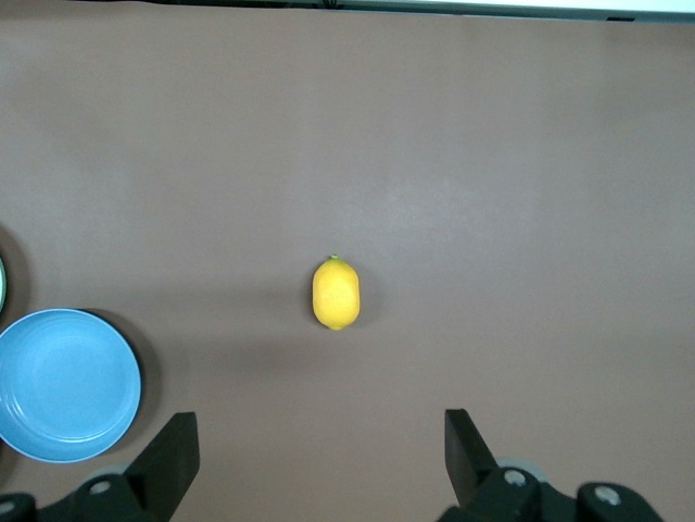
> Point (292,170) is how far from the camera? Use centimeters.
about 54.8 centimeters
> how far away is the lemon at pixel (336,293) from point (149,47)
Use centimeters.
about 39.9 centimeters
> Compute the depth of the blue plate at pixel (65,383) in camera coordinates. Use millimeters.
about 540 millimeters
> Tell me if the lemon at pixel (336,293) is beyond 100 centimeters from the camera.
no
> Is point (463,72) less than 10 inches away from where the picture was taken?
no
